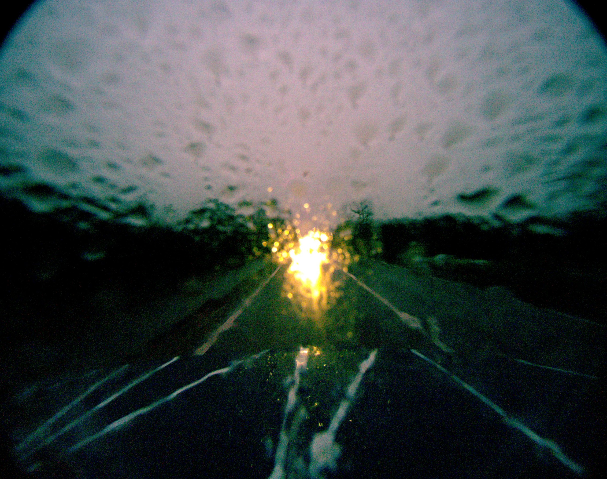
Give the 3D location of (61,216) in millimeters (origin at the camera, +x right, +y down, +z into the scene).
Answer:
(-45516, -4817, 39949)

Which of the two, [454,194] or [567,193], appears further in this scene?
[567,193]

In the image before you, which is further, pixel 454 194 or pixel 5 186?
pixel 5 186

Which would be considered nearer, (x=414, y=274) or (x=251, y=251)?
(x=414, y=274)

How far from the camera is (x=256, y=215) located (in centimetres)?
5389

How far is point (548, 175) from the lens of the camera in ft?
31.3

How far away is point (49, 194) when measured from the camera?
128 ft

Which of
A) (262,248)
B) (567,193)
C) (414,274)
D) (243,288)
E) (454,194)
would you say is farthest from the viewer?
(262,248)

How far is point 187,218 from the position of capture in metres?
68.9

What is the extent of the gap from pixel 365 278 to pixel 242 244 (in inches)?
610

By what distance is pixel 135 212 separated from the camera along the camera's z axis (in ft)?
209

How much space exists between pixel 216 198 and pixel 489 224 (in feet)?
214

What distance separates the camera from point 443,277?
1003 cm

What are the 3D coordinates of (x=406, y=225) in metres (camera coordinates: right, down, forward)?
(23.84, -3.87, 49.87)

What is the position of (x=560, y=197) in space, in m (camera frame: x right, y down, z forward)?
(21.29, -3.73, 17.72)

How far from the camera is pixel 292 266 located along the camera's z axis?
44.8ft

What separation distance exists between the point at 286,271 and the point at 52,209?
53728 mm

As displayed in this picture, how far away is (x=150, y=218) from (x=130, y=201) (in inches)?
522

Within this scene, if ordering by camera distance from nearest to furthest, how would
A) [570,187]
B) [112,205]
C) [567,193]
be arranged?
[567,193]
[570,187]
[112,205]

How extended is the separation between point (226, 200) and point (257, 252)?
53369mm

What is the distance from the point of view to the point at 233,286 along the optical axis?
895 cm

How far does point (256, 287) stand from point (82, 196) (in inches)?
2938

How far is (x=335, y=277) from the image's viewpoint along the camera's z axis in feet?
30.2
